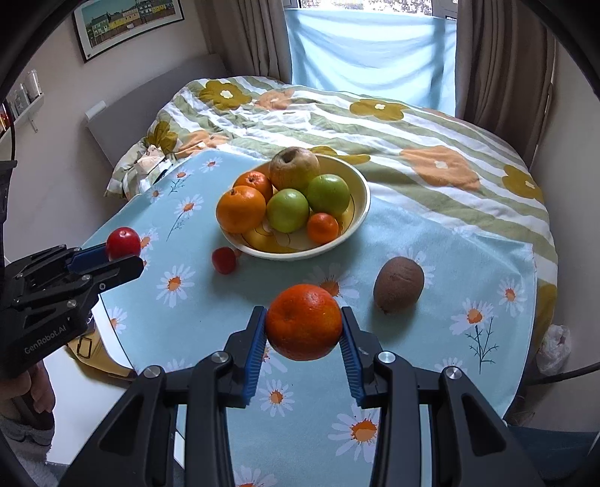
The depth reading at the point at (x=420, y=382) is 6.8 cm.
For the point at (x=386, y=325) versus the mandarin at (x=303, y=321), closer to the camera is the mandarin at (x=303, y=321).
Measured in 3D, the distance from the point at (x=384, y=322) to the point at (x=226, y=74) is 188.4 cm.
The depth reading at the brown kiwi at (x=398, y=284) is 20.3 cm.
